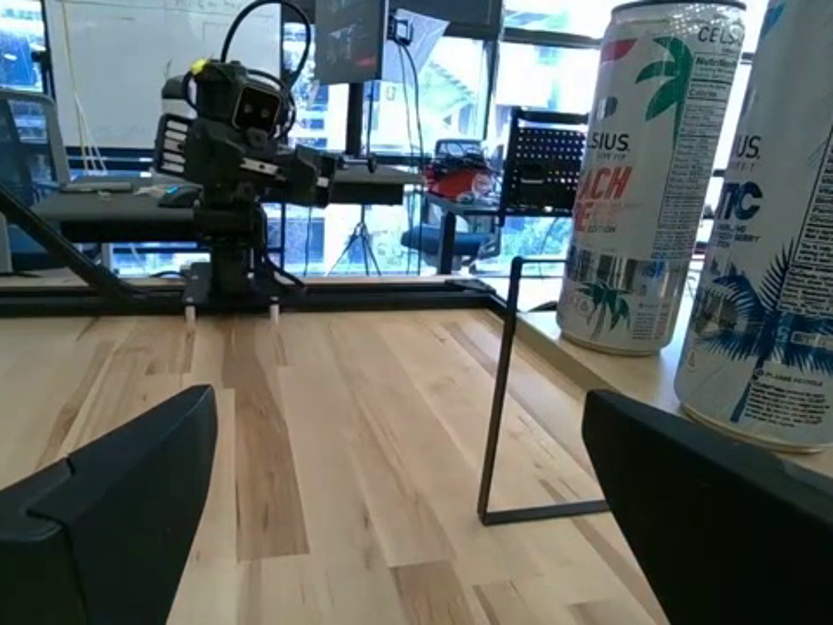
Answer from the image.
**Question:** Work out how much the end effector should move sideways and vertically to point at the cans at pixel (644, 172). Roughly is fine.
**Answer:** 12 cm to the right; 3 cm up

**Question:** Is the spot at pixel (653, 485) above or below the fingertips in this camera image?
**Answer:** below

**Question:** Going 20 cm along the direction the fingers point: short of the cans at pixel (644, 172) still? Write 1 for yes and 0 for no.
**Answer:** 0

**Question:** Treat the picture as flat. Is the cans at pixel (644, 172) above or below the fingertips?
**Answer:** above

